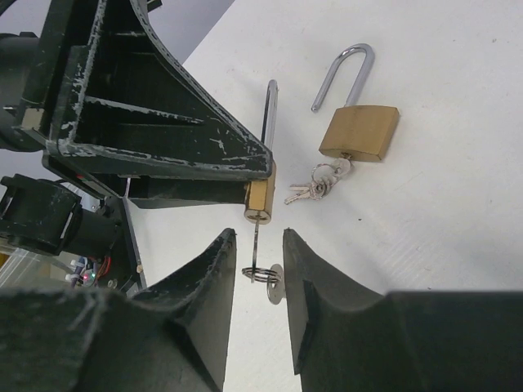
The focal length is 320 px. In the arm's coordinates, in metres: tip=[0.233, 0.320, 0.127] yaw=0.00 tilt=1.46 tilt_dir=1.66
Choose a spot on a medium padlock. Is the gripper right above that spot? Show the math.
Medium padlock: at (360, 131)
Going straight down, the gripper lands at: (355, 288)
Error right in the picture ~ 0.031 m
Error up in the picture ~ 0.119 m
Picture right, in the arm's axes = (cos(yaw), sin(yaw)) = (cos(0.00), sin(0.00)) = (1.000, 0.000)
Picture up, in the arm's axes = (-sin(yaw), cos(yaw)) = (0.000, 1.000)
Move = error right * picture right + error up * picture up = 0.031 * (1.000, 0.000) + 0.119 * (0.000, 1.000) = (0.031, 0.119) m
Goal = tip + move = (0.233, 0.320) + (0.031, 0.119) = (0.264, 0.439) m
Length of the move = sqrt(0.031**2 + 0.119**2) = 0.123 m
Lined up (within 0.02 m)? 0.123 >= 0.02, so no
